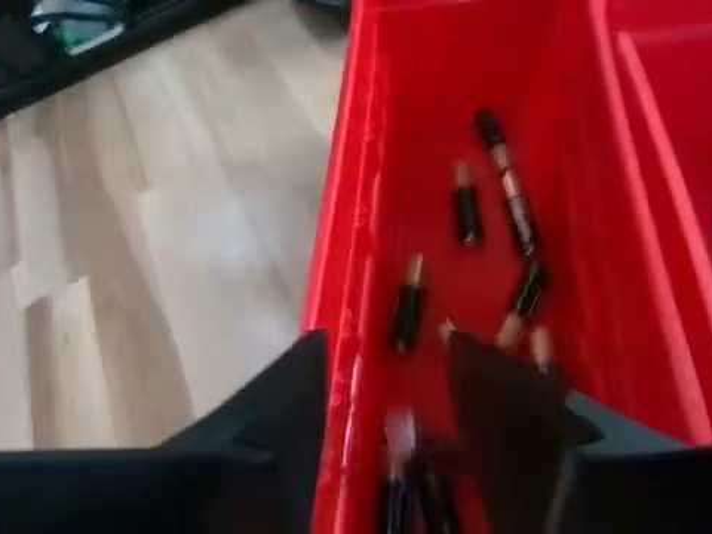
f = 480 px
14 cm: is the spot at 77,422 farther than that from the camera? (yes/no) Yes.
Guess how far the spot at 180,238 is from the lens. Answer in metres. Approx. 0.306 m.
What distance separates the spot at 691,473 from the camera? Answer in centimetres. Approx. 4.2 cm.
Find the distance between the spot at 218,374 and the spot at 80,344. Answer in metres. Approx. 0.094 m.
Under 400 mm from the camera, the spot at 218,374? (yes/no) Yes.
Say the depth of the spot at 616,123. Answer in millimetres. Approx. 159 mm.
